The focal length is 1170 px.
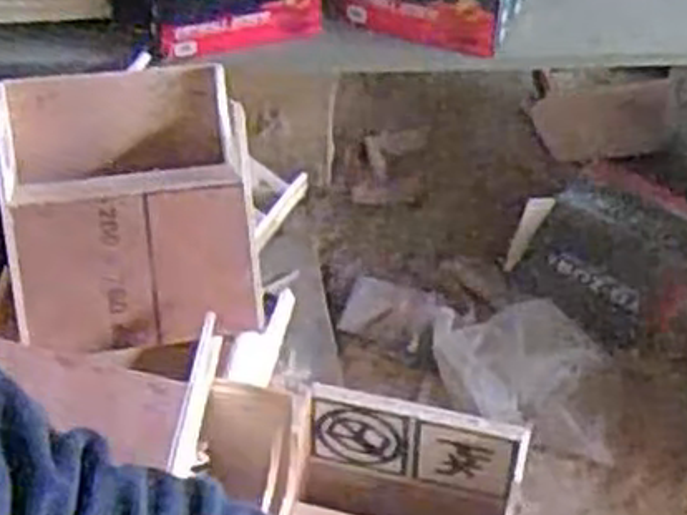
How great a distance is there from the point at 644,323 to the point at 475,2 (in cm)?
32.0

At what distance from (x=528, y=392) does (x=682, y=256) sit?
0.179m

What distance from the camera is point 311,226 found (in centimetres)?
108.3

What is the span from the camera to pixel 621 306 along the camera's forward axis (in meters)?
0.946

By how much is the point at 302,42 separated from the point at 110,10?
5.21 inches

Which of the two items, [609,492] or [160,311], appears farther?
[609,492]

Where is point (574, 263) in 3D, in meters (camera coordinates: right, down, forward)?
(0.189, 0.005, 0.949)

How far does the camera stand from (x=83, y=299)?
2.100ft

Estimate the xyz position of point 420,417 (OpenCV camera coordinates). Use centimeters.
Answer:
(4.6, 9.6, 70.1)

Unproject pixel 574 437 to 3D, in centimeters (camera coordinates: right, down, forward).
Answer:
(17.4, 13.5, 87.7)

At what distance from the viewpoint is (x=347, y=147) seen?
1094mm

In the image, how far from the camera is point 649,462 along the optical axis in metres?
0.876

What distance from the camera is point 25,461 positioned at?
0.357 metres

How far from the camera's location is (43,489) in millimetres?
356

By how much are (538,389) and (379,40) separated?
0.289 metres

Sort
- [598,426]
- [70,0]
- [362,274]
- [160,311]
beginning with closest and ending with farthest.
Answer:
1. [160,311]
2. [70,0]
3. [598,426]
4. [362,274]

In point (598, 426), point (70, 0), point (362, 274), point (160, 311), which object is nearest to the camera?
point (160, 311)

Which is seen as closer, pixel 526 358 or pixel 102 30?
pixel 102 30

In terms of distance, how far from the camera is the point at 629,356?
0.924 m

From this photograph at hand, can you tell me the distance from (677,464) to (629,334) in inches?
4.45

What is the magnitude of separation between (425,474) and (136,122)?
0.289 m

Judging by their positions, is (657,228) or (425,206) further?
(425,206)

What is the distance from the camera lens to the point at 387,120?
1081mm
